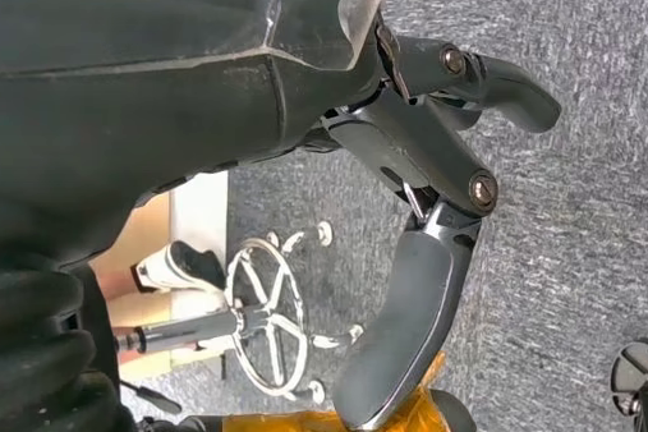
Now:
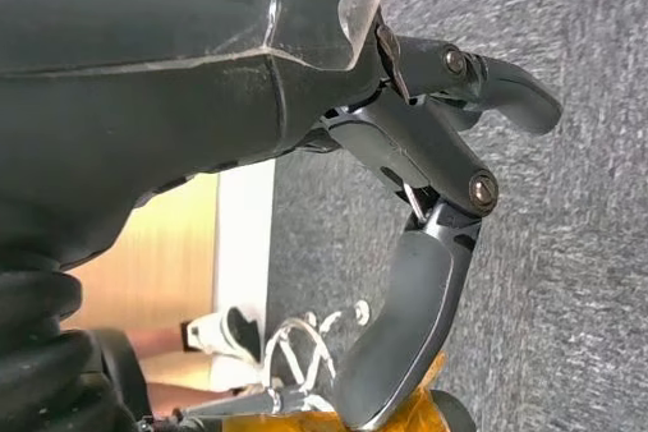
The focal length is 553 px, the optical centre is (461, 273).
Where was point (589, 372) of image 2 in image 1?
[546, 294]
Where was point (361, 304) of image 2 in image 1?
[323, 225]
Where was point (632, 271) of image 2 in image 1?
[591, 196]
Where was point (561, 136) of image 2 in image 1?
[528, 57]
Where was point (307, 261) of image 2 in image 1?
[267, 180]
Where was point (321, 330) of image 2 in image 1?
[283, 250]
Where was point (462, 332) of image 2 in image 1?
hidden
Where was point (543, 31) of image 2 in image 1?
out of view
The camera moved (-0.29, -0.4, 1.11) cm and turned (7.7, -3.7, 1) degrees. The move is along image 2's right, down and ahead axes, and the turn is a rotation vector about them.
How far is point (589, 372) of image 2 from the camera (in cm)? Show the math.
Same point in image 1: (546, 294)
Lens distortion: small
With the camera's turn undone = (546, 294) rotated by (-7.7, 3.7, -1) degrees = (586, 368)
Parallax in y = 368 - 372 = -4 px, too small to triangulate
Depth ≈ 69.3 cm
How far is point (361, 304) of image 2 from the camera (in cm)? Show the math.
Same point in image 1: (323, 225)
Lens distortion: small
With the camera's turn undone = (323, 225) rotated by (-7.7, 3.7, -1) degrees = (361, 302)
Parallax in y = 302 - 304 = -2 px, too small to triangulate
Depth ≈ 105.6 cm
